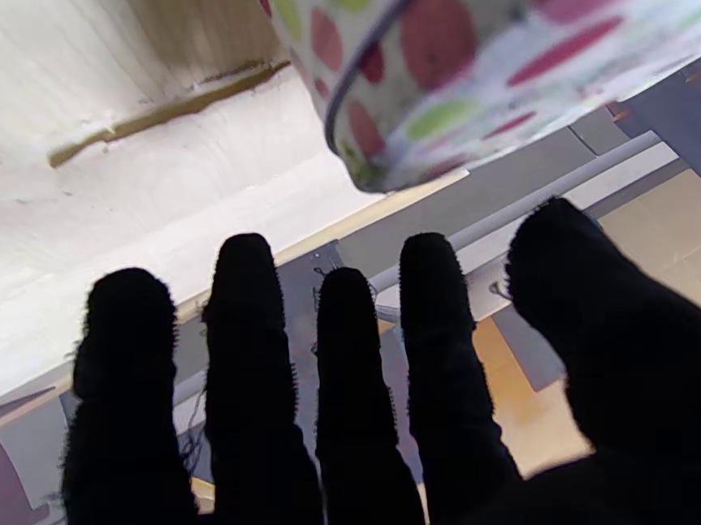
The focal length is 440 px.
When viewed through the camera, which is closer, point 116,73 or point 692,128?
point 116,73

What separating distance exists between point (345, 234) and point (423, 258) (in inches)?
14.14

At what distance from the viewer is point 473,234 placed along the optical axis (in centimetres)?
47.6

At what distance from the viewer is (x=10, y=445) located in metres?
0.46

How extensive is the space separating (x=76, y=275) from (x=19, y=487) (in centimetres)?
34.0

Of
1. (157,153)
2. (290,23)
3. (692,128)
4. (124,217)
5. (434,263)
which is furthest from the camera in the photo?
(692,128)

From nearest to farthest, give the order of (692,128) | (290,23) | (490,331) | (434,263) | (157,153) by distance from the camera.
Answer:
(290,23) → (434,263) → (157,153) → (490,331) → (692,128)

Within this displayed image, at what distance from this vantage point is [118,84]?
0.13 meters

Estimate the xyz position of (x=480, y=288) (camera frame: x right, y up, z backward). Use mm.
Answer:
(136, -27, -458)

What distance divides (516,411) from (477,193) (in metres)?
0.23

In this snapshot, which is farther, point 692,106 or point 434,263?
point 692,106

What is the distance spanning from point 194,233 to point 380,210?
0.24 m

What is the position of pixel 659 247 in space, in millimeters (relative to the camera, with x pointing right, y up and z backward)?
(332, 17, -465)

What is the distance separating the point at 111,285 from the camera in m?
0.09

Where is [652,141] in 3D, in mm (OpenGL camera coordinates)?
(352, 141, -501)

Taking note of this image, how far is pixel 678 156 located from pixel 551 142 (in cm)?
14.4

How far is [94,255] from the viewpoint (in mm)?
243

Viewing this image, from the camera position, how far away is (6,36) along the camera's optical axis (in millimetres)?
100

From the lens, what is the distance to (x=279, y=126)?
211 millimetres

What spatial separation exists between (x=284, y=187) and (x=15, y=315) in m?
0.18

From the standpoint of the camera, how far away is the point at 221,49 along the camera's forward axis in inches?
5.48

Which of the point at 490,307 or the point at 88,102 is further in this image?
the point at 490,307

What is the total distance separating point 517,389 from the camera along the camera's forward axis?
0.44m
